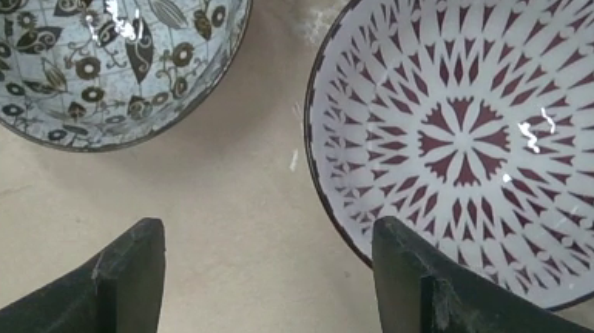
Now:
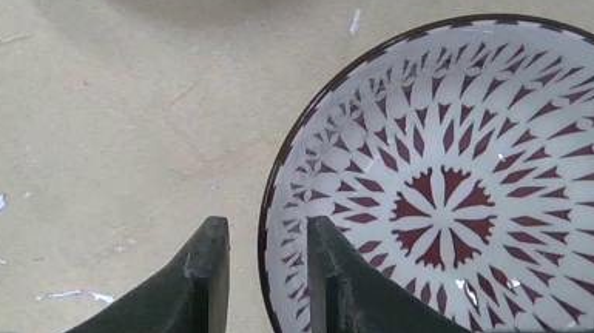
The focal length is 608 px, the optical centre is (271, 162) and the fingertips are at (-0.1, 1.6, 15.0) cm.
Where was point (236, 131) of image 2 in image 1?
[201, 257]
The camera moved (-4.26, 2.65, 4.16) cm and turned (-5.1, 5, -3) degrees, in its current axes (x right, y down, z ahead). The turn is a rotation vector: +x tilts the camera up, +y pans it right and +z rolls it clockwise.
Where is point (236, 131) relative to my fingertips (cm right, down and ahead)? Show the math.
In image 1: (201, 257)
Lens distortion: small
Corrected for the turn = (201, 257) rotated by (5.1, -5, 3) degrees = (144, 198)
Shift in x = 144 - 236 = -92 px
Pixels from centre = 144 - 271 = -127 px
Depth = (focal length * move right - pixels from centre * move ahead) / shift = (608 * (-4.26) - (-127) * 4.16) / (-92) = (-2590.08 - (-528.32)) / (-92) = -2061.76 / (-92) = 22.4 cm
Right of the camera = (x - centre x) * depth / focal length = (236 - 271) * 22.4 / 608 = -1.3 cm
Down from the camera = (y - centre y) * depth / focal length = (131 - 162) * 22.4 / 608 = -1.1 cm
Offset = (right, down, depth) - fingertips = (-1.3, -1.1, 22.4) - (-0.1, 1.6, 15.0) = (-1.2, -2.7, 7.4) cm
Would closing now pinch that exact spot? no
